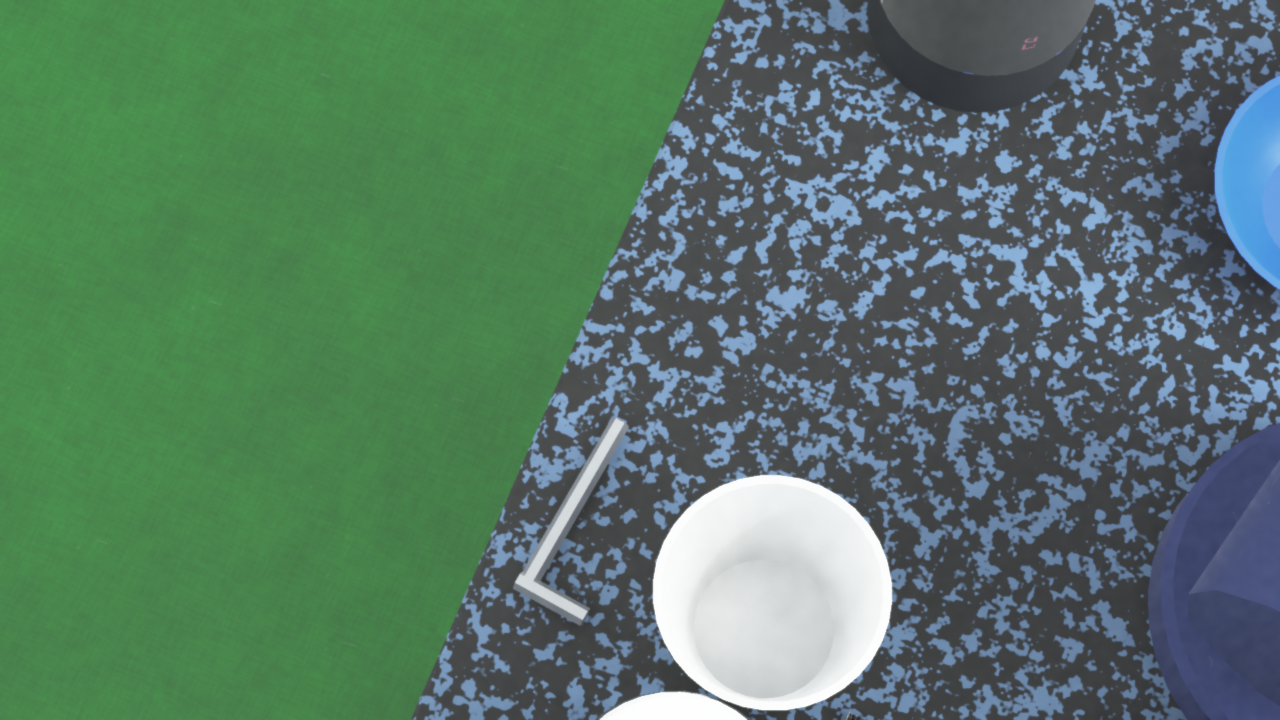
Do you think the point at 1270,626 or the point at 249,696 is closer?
the point at 1270,626

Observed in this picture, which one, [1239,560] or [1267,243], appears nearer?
[1239,560]

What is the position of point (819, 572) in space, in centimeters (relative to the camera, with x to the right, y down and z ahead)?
(6.8, 8.1, 104.7)

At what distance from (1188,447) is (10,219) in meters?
0.943

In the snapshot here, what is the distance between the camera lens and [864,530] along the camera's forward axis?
38.92 inches

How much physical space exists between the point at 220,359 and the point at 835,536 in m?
0.814

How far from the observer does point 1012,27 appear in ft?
3.379

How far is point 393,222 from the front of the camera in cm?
177.5

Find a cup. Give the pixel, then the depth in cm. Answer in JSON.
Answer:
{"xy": [772, 592], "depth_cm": 105.6}

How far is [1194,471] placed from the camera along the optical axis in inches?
42.24

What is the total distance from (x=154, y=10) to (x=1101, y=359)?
0.915 m

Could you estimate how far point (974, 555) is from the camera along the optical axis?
106.4 centimetres

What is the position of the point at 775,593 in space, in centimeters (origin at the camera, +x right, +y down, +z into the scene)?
(5.2, 8.9, 105.6)

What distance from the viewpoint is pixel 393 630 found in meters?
1.702

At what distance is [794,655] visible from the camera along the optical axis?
3.441 ft

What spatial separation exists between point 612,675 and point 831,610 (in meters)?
0.087

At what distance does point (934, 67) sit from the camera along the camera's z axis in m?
1.082

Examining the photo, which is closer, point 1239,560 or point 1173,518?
point 1239,560
